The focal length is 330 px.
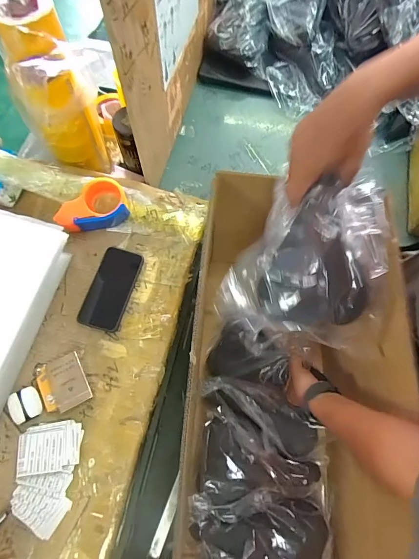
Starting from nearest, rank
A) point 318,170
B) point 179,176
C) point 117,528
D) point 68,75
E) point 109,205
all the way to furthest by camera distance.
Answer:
point 318,170 → point 117,528 → point 68,75 → point 109,205 → point 179,176

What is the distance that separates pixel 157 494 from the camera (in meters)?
1.213

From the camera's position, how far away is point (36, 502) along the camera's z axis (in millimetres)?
523

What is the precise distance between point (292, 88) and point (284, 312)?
2.603 ft

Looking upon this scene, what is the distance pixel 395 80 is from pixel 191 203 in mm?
443

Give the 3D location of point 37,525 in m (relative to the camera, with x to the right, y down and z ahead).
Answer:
(-0.268, 0.382, 0.513)

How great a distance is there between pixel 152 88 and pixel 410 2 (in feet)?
2.145

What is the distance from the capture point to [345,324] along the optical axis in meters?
0.498

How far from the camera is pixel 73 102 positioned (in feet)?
2.095

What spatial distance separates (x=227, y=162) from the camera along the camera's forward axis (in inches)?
34.93

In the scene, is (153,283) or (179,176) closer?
(153,283)

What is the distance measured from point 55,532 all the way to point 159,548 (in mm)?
453

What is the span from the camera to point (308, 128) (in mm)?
411

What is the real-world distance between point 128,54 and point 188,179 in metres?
0.357

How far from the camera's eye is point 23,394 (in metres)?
0.563

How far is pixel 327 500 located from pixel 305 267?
1.772 ft

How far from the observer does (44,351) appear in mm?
610

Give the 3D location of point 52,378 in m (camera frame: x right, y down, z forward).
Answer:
(-0.273, 0.173, 0.575)

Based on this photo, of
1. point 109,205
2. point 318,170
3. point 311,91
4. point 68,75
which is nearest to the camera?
point 318,170

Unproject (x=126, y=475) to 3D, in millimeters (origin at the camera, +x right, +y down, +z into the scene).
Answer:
(-135, 319, 536)

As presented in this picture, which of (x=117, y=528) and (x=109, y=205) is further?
(x=109, y=205)

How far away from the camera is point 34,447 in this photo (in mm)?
543

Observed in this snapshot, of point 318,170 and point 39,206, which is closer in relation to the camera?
point 318,170
